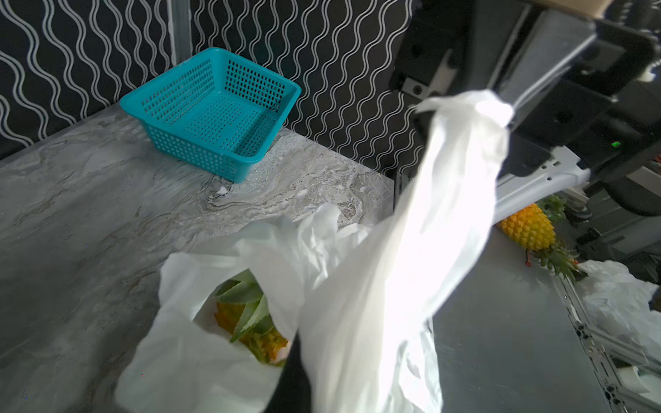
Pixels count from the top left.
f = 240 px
- Looking at this photo, what's the depth of the surface at [59, 28]? A rough figure will do.
- 15 inches
- what is distance of the surface at [108, 82] to the camera
A rough figure will do.
- 19 inches
- between the surface at [508, 359] and the surface at [144, 320] which is further from camera
- The surface at [508, 359]
- Next, the distance between the surface at [108, 82] and the surface at [529, 369]. A rough figure will do.
- 42 inches
- how far away is the surface at [529, 369] from the camera in this shot
A rough figure will do.
- 21 inches
- The surface at [126, 18] is how far from the camera? A rough figure will do.
- 19 inches
- Checking: how far is the surface at [125, 84] from my camera right now? A rough figure will do.
- 21 inches
